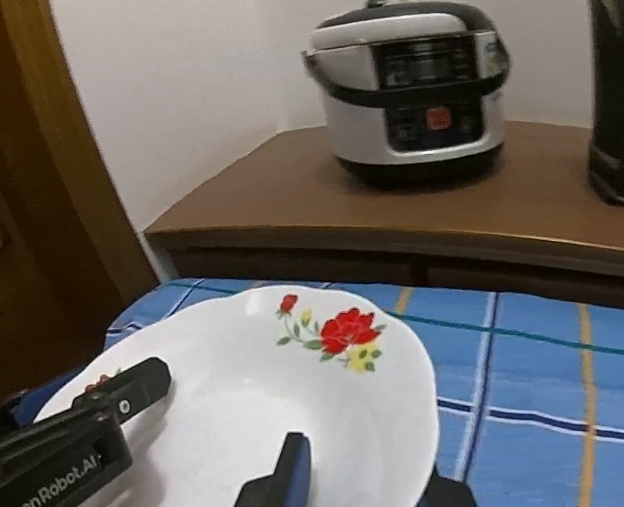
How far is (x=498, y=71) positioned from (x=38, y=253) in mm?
680

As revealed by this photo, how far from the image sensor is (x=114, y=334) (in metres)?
0.462

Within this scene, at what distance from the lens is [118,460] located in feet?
0.356

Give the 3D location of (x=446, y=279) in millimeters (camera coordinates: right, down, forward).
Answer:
(129, 23, 391)

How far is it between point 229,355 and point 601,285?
32.2 centimetres

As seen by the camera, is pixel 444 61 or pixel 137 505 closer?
pixel 137 505

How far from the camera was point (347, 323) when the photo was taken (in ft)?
0.523

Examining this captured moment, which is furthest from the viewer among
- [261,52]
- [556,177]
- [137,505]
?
[261,52]

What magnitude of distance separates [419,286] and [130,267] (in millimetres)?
370

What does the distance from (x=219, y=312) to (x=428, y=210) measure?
26.9cm

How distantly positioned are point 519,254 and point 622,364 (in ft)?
0.438

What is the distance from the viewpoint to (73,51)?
41.6 cm

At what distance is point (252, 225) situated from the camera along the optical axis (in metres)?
0.468

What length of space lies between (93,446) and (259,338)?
0.089 metres

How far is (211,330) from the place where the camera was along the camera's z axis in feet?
0.631

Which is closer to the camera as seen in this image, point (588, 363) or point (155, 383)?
point (155, 383)

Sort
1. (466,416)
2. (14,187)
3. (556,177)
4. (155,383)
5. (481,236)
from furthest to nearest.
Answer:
(14,187), (556,177), (481,236), (466,416), (155,383)

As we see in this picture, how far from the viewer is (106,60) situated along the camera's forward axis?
46.4cm

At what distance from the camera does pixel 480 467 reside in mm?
212

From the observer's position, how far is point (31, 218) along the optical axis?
0.526 metres

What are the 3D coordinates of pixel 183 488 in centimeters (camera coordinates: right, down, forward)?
(-5.1, 8.5, 13.4)

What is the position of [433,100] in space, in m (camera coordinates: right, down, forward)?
(0.113, -0.154, 0.380)
